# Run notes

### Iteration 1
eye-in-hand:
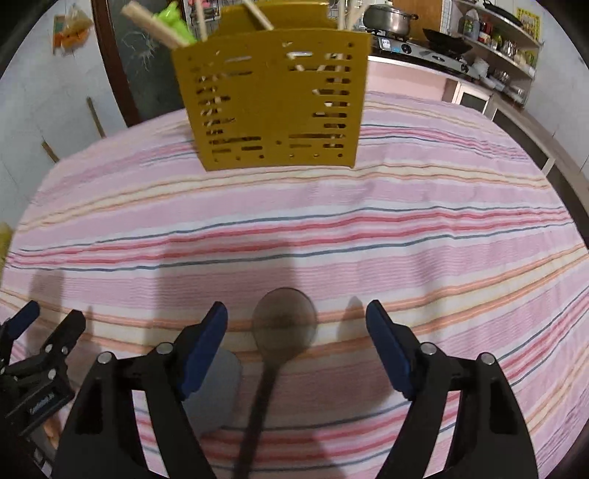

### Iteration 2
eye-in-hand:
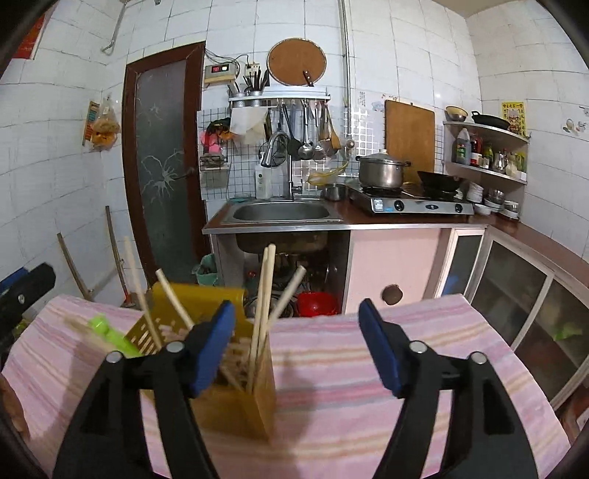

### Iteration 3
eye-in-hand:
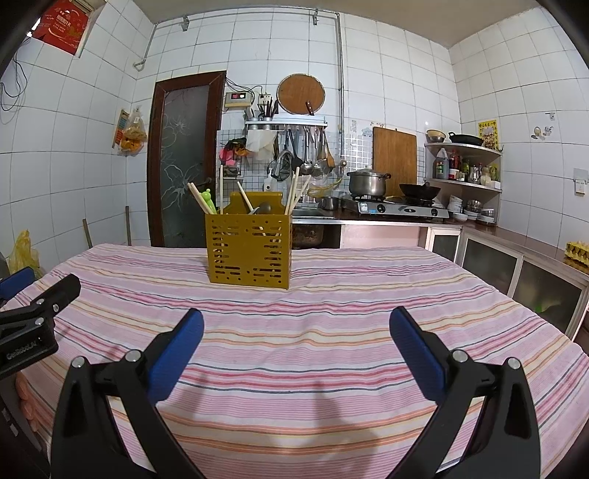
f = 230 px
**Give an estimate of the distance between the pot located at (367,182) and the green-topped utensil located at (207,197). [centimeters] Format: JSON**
{"value_cm": 114.1}

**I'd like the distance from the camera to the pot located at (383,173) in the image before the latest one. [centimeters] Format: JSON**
{"value_cm": 101.3}

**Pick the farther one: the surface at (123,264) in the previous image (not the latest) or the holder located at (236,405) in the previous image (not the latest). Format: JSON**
{"value": "surface at (123,264) in the previous image (not the latest)"}

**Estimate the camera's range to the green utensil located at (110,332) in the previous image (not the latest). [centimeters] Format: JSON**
{"value_cm": 14.5}

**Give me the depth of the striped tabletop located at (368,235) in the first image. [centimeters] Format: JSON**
{"value_cm": 15.6}

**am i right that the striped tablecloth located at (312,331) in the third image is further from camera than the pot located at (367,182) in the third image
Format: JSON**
{"value": false}

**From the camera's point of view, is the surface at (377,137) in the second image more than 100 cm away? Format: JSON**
{"value": true}

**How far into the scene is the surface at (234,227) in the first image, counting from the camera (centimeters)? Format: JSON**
{"value_cm": 16.5}

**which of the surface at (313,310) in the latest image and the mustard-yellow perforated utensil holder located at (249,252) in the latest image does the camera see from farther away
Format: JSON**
{"value": "mustard-yellow perforated utensil holder located at (249,252) in the latest image"}

